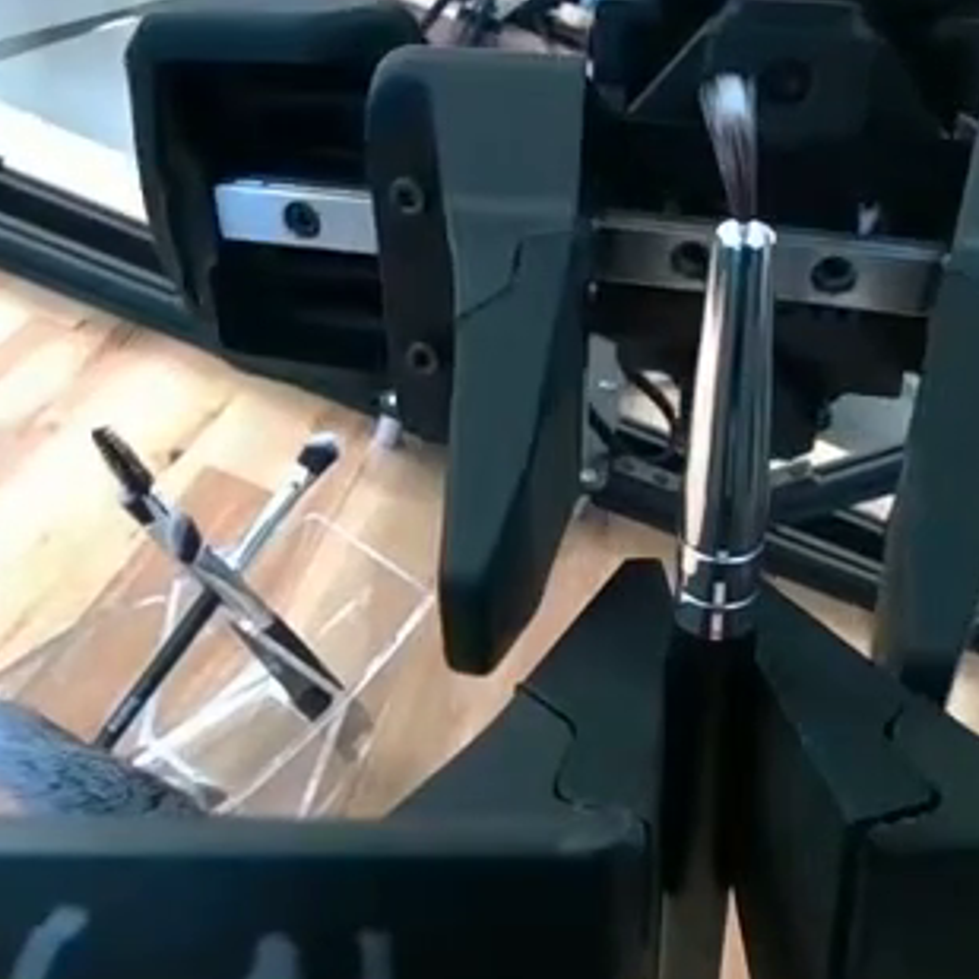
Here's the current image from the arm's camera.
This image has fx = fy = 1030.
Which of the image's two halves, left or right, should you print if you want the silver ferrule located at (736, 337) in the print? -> Right.
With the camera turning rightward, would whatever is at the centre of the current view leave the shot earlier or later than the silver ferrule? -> Earlier.
